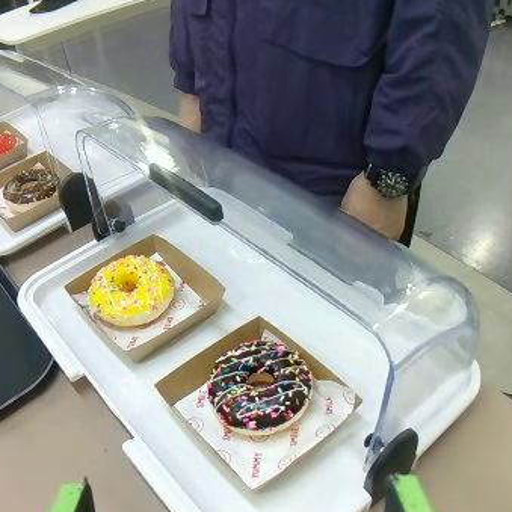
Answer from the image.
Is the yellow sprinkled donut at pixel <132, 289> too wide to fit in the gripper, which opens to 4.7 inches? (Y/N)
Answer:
N
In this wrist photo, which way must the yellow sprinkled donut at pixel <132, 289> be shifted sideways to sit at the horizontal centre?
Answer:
right
